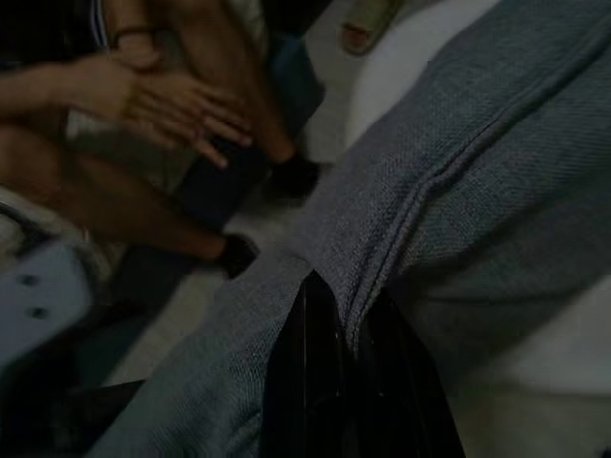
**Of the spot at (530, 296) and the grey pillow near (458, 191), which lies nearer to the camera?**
The grey pillow near (458, 191)

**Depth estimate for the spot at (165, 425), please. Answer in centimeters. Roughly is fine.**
Approximately 11 cm

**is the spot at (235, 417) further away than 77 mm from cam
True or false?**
True

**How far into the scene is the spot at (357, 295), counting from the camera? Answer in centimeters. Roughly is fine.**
Approximately 8 cm

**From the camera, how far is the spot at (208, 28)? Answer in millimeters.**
Approximately 564 mm

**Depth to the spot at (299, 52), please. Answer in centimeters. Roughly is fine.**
Approximately 80 cm

